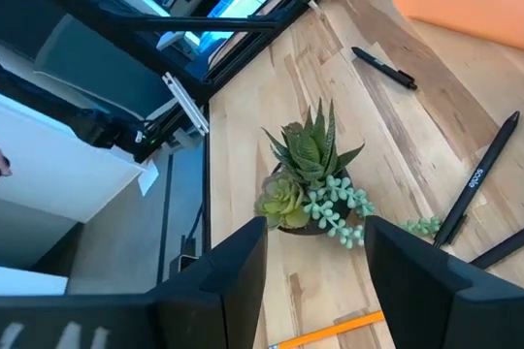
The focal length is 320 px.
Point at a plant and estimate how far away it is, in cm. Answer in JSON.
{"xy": [309, 158], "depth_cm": 29.8}
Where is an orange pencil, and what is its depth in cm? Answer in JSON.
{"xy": [372, 318], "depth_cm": 28.6}
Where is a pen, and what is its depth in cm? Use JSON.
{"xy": [399, 76], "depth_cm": 37.6}
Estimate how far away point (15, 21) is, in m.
2.23
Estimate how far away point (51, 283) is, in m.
3.04
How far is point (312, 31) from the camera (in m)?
0.56
